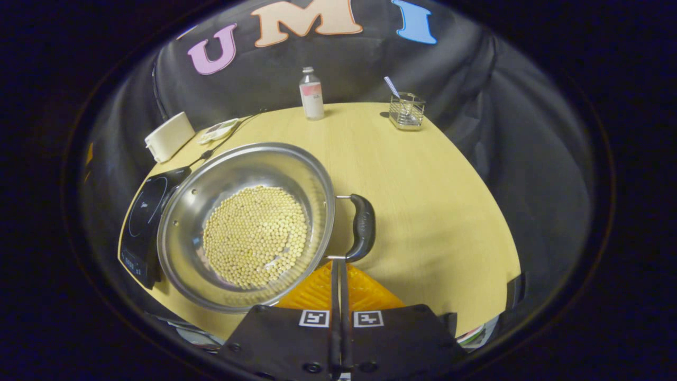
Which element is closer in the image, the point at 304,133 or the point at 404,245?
the point at 404,245

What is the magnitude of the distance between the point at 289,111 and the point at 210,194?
0.476 m

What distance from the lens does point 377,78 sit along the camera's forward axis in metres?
0.489

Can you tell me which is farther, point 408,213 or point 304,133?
point 304,133

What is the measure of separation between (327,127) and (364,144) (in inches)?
5.54

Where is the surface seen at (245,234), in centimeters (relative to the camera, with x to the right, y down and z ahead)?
(-14.5, 7.0, 22.9)

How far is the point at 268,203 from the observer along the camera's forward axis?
264 millimetres

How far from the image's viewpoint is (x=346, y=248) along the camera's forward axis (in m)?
0.216

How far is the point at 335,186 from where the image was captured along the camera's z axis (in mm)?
292

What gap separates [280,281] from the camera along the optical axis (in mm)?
179

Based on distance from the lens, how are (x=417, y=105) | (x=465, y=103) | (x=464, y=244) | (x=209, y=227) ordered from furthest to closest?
(x=465, y=103) > (x=417, y=105) > (x=209, y=227) > (x=464, y=244)

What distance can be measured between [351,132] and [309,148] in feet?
0.418

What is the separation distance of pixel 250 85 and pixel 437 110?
80.2 centimetres

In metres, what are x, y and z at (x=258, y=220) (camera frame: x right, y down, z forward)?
(-0.127, 0.047, 0.244)

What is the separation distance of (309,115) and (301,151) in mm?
303

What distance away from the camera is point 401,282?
0.580ft

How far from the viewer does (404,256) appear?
20.0 cm

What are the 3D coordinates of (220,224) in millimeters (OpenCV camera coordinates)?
(-206, 57, 238)

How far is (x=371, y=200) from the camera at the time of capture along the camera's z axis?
0.874 feet

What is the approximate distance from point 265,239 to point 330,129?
35.4cm

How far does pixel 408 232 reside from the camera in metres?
0.224

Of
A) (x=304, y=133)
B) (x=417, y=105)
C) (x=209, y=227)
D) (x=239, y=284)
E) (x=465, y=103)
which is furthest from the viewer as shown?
(x=465, y=103)

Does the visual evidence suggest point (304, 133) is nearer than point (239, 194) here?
No
